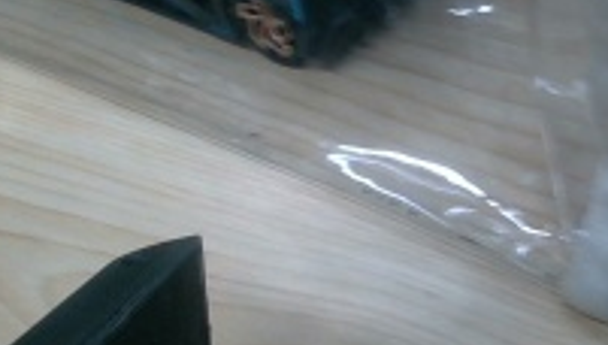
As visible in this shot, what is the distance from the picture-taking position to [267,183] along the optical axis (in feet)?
0.491

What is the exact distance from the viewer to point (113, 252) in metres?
0.147

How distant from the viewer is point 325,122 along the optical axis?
157 millimetres

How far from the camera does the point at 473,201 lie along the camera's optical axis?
133 mm

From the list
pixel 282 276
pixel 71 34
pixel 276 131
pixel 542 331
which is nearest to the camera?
pixel 542 331

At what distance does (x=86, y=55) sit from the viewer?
0.639ft

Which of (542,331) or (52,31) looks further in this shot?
(52,31)

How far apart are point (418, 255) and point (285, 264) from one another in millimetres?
27

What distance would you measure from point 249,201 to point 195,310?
0.060 meters

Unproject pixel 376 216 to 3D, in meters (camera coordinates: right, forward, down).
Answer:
(0.015, 0.137, 0.009)

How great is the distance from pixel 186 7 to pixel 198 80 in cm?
2.1

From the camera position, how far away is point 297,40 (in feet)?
0.525

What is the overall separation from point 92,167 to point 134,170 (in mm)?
11

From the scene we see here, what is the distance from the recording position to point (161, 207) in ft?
0.501

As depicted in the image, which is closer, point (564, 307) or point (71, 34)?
point (564, 307)

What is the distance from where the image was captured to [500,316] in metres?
0.116

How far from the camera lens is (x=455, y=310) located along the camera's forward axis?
119 millimetres

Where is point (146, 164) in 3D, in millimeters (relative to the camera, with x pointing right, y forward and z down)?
(-36, 162, -1)

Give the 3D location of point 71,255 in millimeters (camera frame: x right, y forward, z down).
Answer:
(-49, 150, 18)

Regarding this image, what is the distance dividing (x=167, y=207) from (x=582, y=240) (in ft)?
0.293

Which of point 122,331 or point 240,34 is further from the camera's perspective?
point 240,34

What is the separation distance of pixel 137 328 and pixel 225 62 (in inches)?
4.49

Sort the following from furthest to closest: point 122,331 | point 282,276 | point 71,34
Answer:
point 71,34 > point 282,276 > point 122,331
